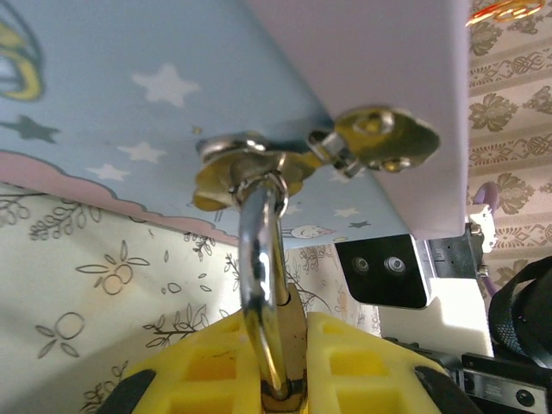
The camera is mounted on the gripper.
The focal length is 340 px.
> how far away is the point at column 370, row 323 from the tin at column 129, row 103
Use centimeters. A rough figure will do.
Around 28 centimeters
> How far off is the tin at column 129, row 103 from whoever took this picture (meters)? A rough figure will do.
Around 0.05 meters
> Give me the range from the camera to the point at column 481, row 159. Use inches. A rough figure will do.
Around 22 inches
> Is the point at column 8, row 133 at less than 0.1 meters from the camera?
Yes
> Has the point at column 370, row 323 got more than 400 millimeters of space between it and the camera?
No
